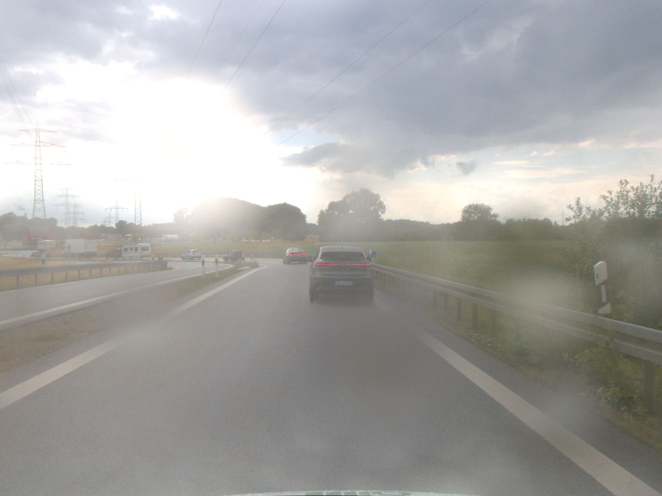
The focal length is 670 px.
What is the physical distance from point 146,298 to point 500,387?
14.4m

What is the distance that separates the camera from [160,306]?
17.0 metres

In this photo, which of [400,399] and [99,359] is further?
[99,359]

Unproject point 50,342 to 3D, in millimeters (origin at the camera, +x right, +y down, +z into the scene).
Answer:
(-4554, 1455, 10797)

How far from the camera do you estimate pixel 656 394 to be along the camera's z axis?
6599 mm

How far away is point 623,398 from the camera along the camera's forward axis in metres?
6.87

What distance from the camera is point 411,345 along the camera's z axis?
1028cm

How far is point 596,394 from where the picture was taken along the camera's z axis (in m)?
7.19

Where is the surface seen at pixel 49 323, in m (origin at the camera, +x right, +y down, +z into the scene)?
(-5.55, 1.43, 13.11)

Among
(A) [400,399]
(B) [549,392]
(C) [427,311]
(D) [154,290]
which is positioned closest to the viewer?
(A) [400,399]

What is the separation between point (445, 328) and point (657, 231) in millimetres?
4643

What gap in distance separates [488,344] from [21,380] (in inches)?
265

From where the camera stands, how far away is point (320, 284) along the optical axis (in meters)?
17.3

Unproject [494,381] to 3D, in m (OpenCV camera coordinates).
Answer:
(1.87, 1.46, 7.68)

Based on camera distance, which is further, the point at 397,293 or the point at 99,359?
the point at 397,293

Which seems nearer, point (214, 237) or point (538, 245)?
point (538, 245)

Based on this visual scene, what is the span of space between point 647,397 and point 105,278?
34.3 meters

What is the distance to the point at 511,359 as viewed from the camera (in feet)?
30.6

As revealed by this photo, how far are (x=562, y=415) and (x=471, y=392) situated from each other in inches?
44.3

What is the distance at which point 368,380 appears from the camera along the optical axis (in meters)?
7.72

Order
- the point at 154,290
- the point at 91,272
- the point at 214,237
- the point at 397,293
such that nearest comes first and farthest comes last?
1. the point at 397,293
2. the point at 154,290
3. the point at 214,237
4. the point at 91,272

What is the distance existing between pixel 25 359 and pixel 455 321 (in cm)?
838

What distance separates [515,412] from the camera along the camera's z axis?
632cm
